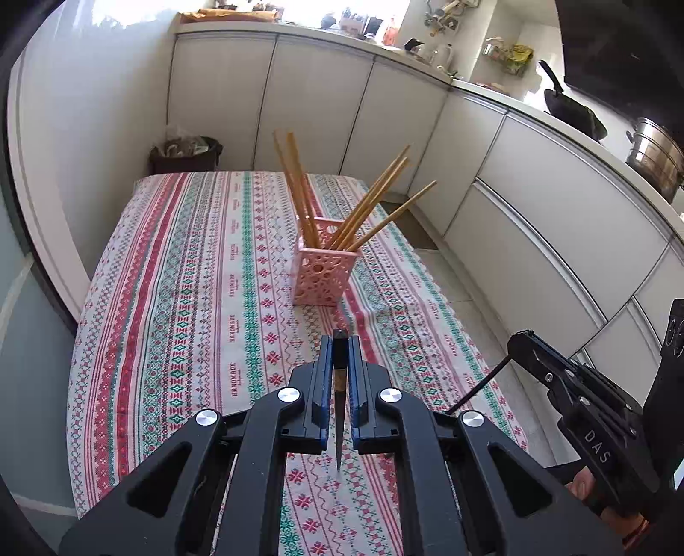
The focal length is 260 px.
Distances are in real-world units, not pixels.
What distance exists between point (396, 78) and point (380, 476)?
4.175 feet

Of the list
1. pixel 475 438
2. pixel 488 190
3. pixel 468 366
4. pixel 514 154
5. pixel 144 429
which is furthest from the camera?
pixel 488 190

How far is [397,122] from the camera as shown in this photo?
104.3 cm

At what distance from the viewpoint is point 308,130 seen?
98.2cm

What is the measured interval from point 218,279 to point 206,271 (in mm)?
26

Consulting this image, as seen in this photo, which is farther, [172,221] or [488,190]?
[488,190]

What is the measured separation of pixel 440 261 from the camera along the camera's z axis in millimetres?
1135

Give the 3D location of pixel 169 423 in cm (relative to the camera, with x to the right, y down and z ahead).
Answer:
(-18.1, 15.1, 20.2)

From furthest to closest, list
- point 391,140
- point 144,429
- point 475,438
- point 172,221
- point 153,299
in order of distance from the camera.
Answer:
point 391,140 → point 172,221 → point 153,299 → point 144,429 → point 475,438

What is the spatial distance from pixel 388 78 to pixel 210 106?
74.6 cm

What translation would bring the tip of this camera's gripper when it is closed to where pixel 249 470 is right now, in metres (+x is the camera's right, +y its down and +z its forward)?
(-0.022, 0.010, -0.083)

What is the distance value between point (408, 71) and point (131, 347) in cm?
128.7

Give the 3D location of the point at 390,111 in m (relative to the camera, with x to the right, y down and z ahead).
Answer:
(0.220, -0.751, 0.994)

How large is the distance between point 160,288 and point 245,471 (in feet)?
1.165

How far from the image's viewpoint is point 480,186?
886 mm

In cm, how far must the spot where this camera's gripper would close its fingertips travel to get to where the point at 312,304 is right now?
24.9

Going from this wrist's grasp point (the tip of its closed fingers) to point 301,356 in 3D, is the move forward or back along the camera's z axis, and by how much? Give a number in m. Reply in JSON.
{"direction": "forward", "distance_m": 0.182}

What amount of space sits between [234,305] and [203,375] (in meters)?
0.110

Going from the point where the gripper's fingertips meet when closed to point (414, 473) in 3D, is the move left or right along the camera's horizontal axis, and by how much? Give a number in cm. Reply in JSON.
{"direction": "right", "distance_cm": 1.7}

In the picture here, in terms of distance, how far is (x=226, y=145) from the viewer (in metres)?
0.926

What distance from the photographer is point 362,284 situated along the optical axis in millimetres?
431

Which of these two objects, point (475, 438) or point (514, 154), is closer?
point (475, 438)

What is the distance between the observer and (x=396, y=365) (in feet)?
1.103

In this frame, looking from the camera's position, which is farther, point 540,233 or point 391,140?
point 391,140

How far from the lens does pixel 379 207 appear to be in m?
0.634

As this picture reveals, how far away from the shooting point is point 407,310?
0.409 meters

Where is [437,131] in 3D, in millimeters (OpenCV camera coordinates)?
(466, -724, 1077)
